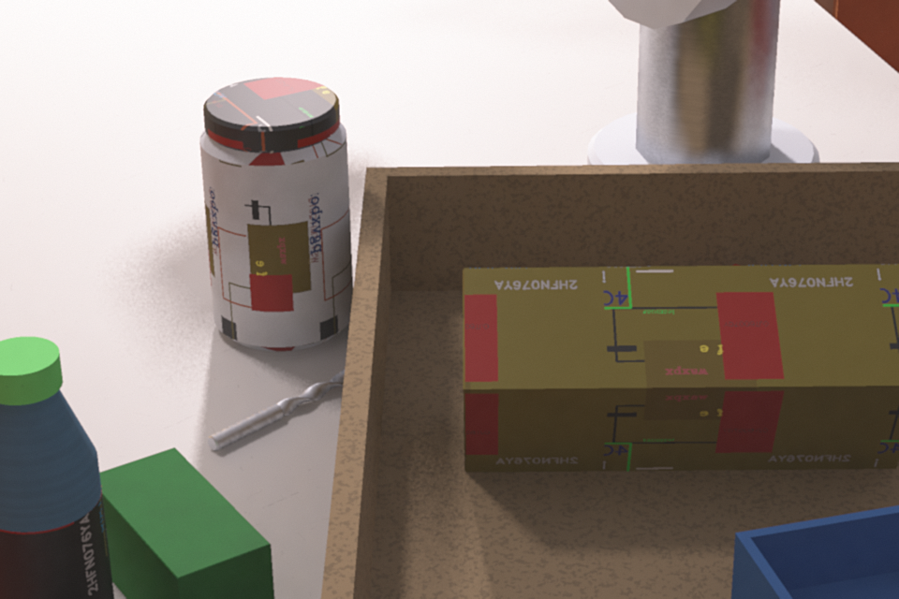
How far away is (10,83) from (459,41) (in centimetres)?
33.1

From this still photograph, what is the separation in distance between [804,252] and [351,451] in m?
0.373

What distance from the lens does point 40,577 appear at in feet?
2.522

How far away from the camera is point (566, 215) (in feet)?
3.613

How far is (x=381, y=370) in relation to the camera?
3.287 ft

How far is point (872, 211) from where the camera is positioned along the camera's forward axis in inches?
43.26

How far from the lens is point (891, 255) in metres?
1.112

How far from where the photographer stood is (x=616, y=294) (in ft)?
3.070

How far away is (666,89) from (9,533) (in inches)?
21.57

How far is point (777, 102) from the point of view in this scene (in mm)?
1370

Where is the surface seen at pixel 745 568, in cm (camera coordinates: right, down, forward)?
(12.6, 11.5, 84.3)

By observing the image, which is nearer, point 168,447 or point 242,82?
point 168,447

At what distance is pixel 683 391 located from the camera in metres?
0.905

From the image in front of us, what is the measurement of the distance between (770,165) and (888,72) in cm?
35.9

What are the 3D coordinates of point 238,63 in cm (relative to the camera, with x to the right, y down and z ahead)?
(-15.5, -17.3, 145.0)

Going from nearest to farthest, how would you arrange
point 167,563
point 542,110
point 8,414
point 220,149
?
1. point 8,414
2. point 167,563
3. point 220,149
4. point 542,110

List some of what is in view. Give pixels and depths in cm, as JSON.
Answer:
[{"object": "block", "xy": [180, 534], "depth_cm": 83.7}, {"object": "jar", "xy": [277, 212], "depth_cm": 102.6}]

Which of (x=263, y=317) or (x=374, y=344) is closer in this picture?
(x=374, y=344)
